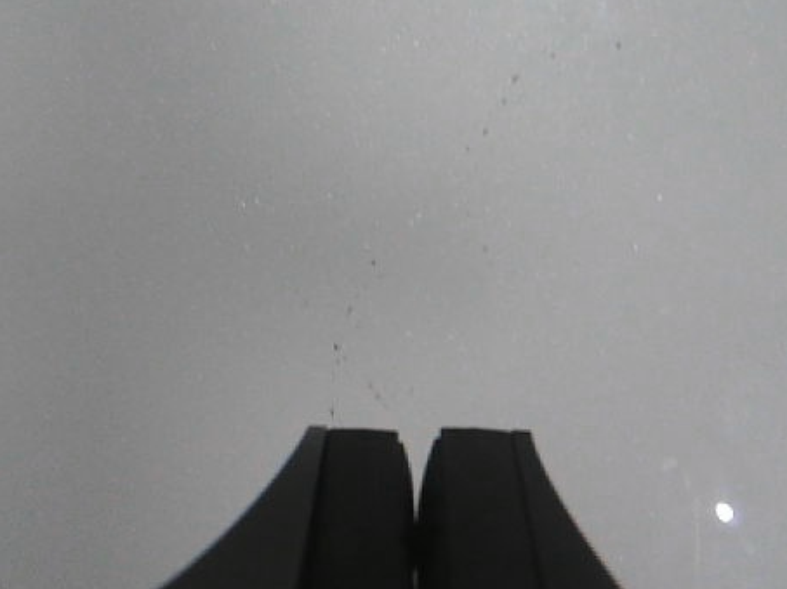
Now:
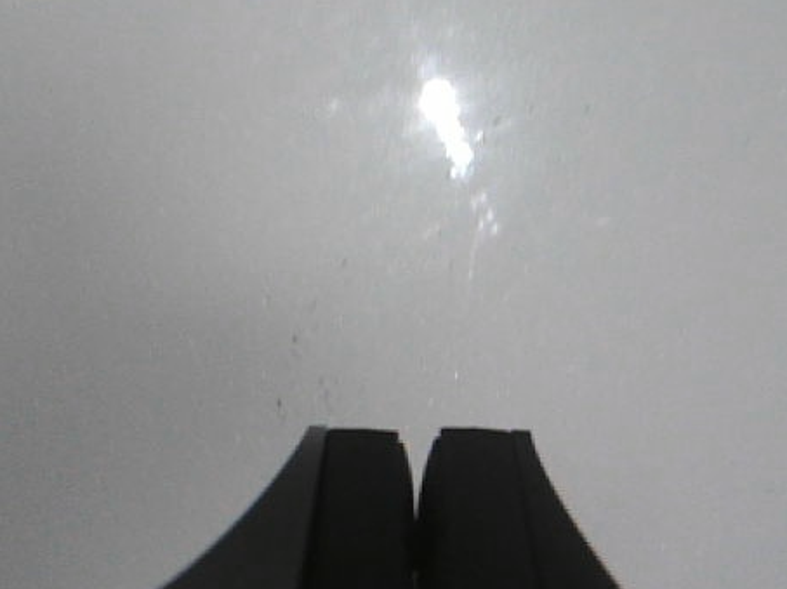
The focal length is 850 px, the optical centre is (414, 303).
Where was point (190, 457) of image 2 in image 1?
[250, 480]
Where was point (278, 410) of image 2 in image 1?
[324, 424]
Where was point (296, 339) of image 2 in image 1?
[328, 348]
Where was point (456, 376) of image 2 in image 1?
[497, 365]
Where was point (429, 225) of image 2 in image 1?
[445, 200]
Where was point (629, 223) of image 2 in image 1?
[671, 160]
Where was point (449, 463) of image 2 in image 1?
on the gripper
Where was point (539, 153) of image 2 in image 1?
[556, 93]
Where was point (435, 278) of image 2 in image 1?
[460, 261]
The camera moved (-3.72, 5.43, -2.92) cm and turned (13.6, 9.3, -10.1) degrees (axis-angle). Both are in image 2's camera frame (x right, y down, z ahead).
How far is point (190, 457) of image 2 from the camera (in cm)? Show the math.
Same point in image 1: (250, 480)
Lens distortion: small
Corrected for the turn = (250, 480) rotated by (-13.6, -9.3, 10.1) degrees = (29, 671)
Shift in y = 671 - 457 = 214 px
Pixels from centre = 671 - 303 = 368 px
Depth = (focal length * move down - pixels from centre * move ahead) / shift = (850 * 5.43 - 368 * (-2.92)) / 214 = (4615.5 - (-1074.56)) / 214 = 5690.06 / 214 = 26.6 cm
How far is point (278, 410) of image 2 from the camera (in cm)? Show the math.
Same point in image 1: (324, 424)
Lens distortion: small
Corrected for the turn = (324, 424) rotated by (-13.6, -9.3, 10.1) degrees = (129, 616)
Shift in y = 616 - 410 = 206 px
Pixels from centre = 616 - 303 = 313 px
Depth = (focal length * move down - pixels from centre * move ahead) / shift = (850 * 5.43 - 313 * (-2.92)) / 206 = (4615.5 - (-913.96)) / 206 = 5529.46 / 206 = 26.8 cm
